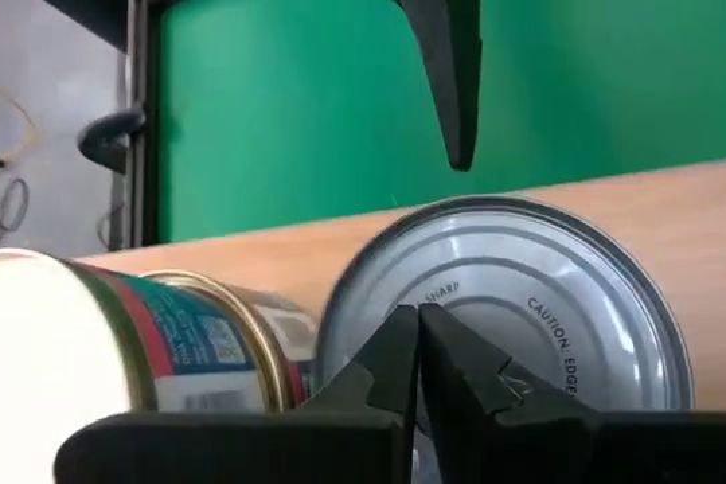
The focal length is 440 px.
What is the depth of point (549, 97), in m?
0.28
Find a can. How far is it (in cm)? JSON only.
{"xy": [84, 343], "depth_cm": 7.9}
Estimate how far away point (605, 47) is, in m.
0.27
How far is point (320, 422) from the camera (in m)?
0.04
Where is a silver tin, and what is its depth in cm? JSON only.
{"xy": [499, 257], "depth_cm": 10.4}
